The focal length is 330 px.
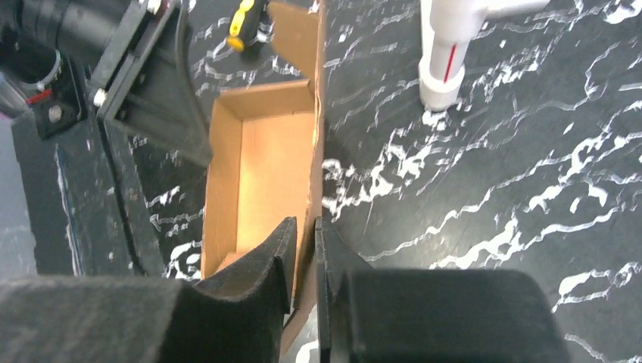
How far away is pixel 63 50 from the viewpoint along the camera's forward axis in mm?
245

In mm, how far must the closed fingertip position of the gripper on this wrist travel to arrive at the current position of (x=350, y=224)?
170

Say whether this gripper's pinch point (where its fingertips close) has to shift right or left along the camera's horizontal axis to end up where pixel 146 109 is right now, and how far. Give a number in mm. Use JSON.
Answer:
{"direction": "left", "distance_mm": 125}

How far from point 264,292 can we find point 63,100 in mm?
512

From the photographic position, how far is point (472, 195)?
295 mm

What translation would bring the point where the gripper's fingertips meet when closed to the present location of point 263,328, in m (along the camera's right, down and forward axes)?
(-0.004, 0.011, -0.085)

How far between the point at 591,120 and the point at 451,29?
0.188 meters

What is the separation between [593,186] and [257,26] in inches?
14.65

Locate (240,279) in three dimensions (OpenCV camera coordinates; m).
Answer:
(-0.019, 0.022, 0.077)

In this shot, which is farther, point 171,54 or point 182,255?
point 182,255

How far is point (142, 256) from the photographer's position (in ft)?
1.182

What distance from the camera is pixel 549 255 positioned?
0.270m

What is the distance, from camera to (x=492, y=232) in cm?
28.4

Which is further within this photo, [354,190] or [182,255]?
[182,255]

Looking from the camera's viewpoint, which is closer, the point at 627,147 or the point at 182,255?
the point at 627,147

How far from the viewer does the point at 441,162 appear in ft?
1.010

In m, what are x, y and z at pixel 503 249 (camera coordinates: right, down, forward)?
(0.156, 0.055, 0.279)

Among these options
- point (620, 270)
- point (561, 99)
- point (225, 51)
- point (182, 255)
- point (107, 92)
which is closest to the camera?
point (107, 92)

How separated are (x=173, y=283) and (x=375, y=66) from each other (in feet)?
1.143

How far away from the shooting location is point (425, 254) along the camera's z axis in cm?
29.2

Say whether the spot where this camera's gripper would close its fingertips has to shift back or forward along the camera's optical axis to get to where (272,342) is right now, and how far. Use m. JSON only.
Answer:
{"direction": "back", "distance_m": 0.073}

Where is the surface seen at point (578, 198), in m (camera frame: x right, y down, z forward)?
(0.218, 0.012, 0.275)

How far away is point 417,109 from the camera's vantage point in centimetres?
32.5

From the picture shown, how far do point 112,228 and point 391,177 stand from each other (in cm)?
32.1

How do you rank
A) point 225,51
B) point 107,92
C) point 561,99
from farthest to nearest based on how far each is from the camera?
point 225,51, point 561,99, point 107,92

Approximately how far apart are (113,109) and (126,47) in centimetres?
4.5

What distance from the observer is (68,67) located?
17.46 inches
